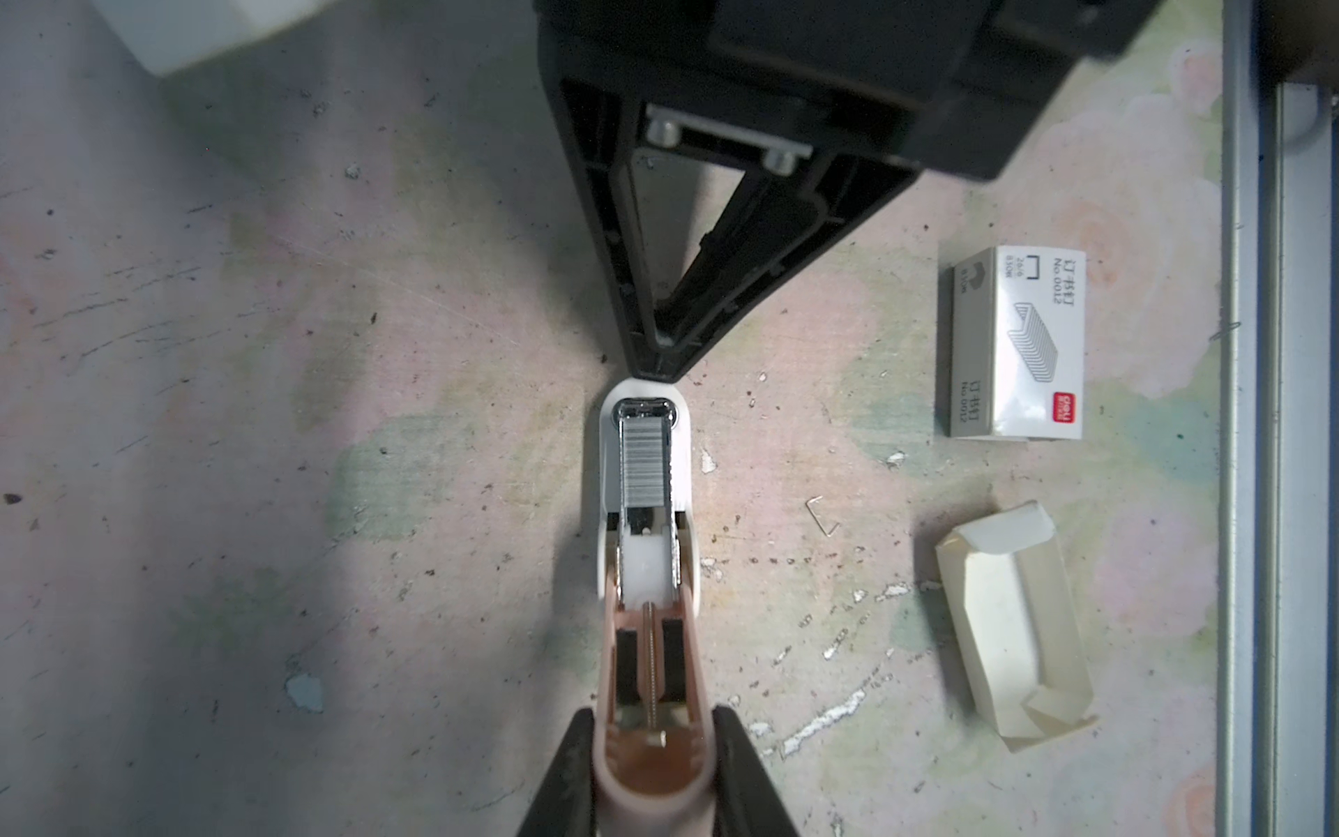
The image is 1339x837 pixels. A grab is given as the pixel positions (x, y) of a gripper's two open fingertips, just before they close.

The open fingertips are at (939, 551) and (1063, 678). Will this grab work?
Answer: No

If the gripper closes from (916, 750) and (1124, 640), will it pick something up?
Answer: Yes

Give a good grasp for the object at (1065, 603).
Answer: [[921, 647], [1080, 585]]

